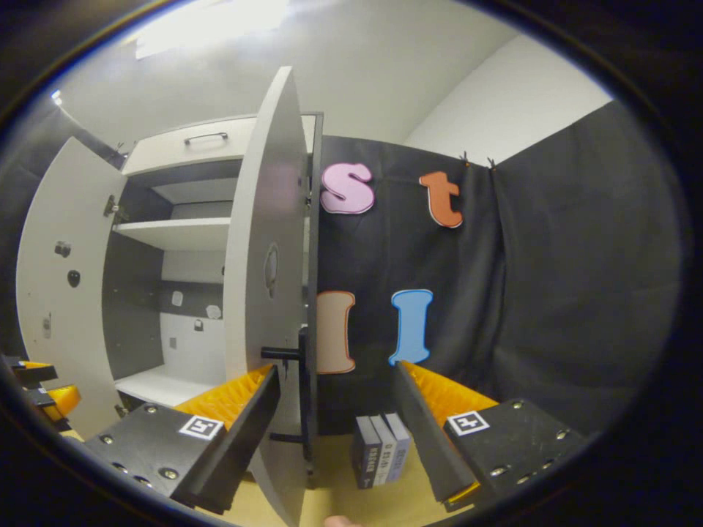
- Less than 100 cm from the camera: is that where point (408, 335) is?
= Yep.
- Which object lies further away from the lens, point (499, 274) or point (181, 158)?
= point (499, 274)
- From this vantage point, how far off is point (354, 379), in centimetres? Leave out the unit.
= 67.4
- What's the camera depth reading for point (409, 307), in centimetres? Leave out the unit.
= 72.7
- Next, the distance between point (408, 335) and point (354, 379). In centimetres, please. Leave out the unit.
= 23.9
